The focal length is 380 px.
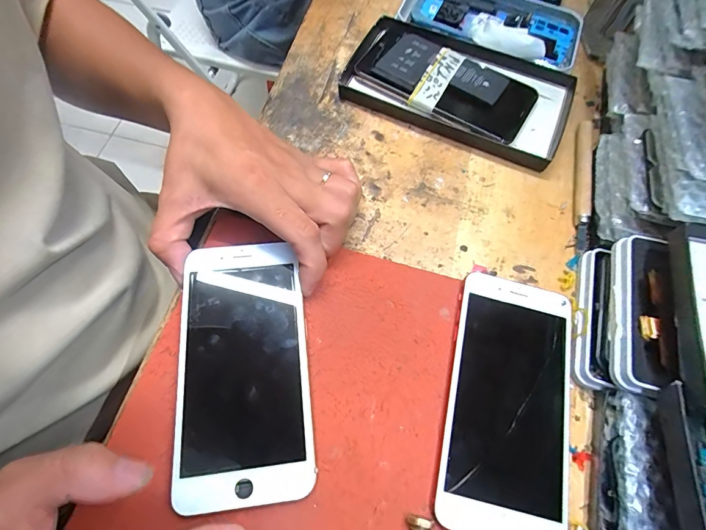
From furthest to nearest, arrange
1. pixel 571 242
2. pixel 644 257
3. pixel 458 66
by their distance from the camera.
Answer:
1. pixel 458 66
2. pixel 571 242
3. pixel 644 257

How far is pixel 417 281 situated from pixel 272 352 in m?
0.11

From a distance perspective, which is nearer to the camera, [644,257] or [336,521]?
[336,521]

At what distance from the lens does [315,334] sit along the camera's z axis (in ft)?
0.84

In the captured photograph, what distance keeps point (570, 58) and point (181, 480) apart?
448mm

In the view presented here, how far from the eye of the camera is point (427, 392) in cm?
24.5

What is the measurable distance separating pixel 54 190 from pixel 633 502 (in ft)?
1.31

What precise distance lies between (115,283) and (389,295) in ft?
0.71

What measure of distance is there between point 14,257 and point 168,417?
0.455ft

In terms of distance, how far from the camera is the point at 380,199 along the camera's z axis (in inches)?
12.00

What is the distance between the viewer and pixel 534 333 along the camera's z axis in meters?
0.26

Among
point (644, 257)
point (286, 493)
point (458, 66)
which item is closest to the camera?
point (286, 493)

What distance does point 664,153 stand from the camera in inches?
9.49

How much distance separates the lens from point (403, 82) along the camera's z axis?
1.081 ft

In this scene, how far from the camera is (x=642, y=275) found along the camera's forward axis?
23.8 centimetres

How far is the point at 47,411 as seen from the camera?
26.6 cm

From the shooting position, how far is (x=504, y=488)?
220mm

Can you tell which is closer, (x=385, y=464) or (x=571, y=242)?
(x=385, y=464)

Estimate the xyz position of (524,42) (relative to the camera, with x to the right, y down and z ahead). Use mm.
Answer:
(146, -189, 325)

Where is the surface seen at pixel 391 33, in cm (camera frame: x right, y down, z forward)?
(3.6, -21.6, 35.7)

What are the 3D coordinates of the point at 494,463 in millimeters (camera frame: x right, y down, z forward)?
(85, 118, 228)

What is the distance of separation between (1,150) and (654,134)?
0.42 m

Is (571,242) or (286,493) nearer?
(286,493)
